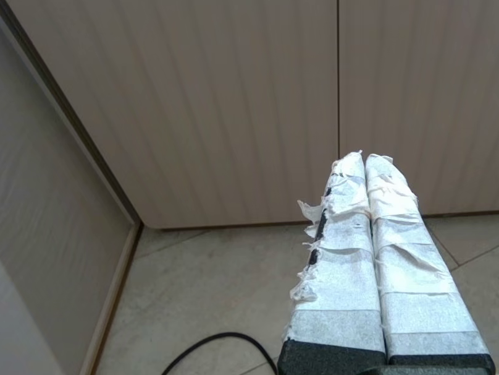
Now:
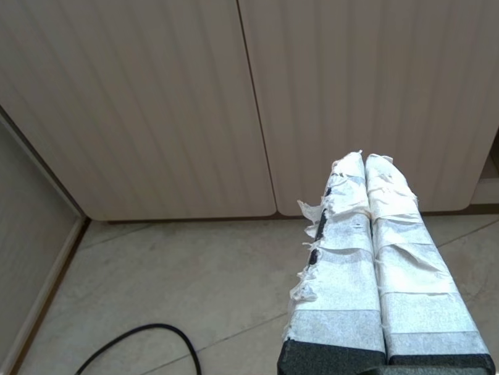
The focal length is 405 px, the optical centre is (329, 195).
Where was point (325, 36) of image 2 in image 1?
[419, 37]
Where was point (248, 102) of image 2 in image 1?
[330, 104]
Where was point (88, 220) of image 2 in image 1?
[141, 228]
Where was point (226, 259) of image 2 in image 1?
[289, 264]
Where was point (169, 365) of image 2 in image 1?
[246, 374]
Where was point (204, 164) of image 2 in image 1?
[274, 168]
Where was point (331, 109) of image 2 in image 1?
[411, 111]
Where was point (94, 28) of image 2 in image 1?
[187, 31]
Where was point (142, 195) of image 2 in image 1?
[205, 201]
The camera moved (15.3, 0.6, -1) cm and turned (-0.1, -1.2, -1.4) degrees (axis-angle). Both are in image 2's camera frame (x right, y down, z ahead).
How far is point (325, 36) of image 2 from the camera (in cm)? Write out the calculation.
Match in image 1: (419, 37)
Lens distortion: small
With the camera's turn undone = (419, 37) rotated by (0.1, 1.2, 1.4) degrees = (432, 38)
Parallax in x = 432 - 325 = 107 px
Pixels from centre = 432 - 329 = 103 px
Depth = (focal length * move right - pixels from centre * move ahead) / parallax = (405 * 15.3 - 103 * (-1)) / 107 = (6196.5 - (-103)) / 107 = 6299.5 / 107 = 58.9 cm
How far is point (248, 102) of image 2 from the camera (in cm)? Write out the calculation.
Match in image 1: (330, 104)
Lens distortion: small
With the camera's turn undone = (330, 104) rotated by (0.1, 1.2, 1.4) degrees = (341, 103)
Parallax in x = 341 - 248 = 93 px
Pixels from centre = 341 - 329 = 12 px
Depth = (focal length * move right - pixels from centre * move ahead) / parallax = (405 * 15.3 - 12 * (-1)) / 93 = (6196.5 - (-12)) / 93 = 6208.5 / 93 = 66.8 cm
